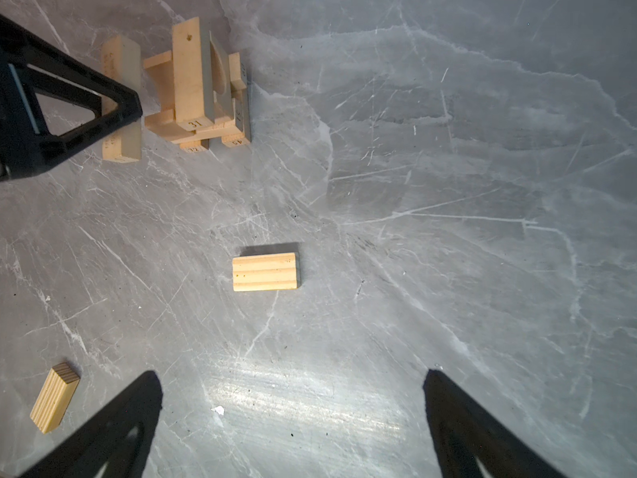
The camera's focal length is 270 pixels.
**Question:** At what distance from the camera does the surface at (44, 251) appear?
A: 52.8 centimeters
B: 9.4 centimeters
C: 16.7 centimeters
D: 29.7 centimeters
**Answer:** D: 29.7 centimeters

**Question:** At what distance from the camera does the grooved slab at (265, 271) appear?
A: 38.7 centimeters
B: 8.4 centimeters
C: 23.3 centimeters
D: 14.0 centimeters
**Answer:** C: 23.3 centimeters

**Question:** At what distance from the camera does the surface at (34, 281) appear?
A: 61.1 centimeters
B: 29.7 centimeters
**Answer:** B: 29.7 centimeters

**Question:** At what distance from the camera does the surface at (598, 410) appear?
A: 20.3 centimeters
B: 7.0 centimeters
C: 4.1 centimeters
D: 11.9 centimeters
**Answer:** A: 20.3 centimeters

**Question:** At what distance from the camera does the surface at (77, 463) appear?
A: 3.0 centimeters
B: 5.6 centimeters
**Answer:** B: 5.6 centimeters

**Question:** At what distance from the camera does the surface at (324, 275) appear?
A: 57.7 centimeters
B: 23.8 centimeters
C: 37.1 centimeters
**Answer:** B: 23.8 centimeters

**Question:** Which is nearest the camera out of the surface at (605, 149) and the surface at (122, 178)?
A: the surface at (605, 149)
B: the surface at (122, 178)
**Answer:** A: the surface at (605, 149)

